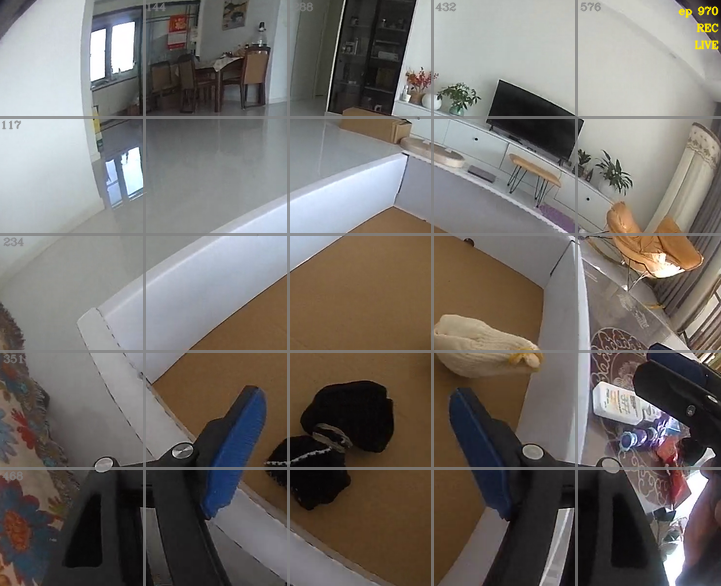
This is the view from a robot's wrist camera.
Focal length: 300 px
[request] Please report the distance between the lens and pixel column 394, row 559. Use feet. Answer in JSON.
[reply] {"value_ft": 0.5}
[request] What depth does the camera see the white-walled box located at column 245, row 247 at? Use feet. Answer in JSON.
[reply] {"value_ft": 0.8}
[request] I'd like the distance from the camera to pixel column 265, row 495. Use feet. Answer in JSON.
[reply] {"value_ft": 0.5}
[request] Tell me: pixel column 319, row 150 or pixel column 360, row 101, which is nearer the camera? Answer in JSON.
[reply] {"value": "pixel column 319, row 150"}
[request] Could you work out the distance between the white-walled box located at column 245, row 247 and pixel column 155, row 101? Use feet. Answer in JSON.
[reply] {"value_ft": 17.1}
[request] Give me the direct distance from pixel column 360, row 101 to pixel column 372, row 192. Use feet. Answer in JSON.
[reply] {"value_ft": 10.2}
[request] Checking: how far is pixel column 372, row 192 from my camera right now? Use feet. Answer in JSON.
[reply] {"value_ft": 1.3}
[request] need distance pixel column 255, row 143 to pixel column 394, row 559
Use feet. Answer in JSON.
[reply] {"value_ft": 8.5}
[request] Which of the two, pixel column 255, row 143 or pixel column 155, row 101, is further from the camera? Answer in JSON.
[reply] {"value": "pixel column 155, row 101"}
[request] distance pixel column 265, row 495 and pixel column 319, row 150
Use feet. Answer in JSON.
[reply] {"value_ft": 7.7}
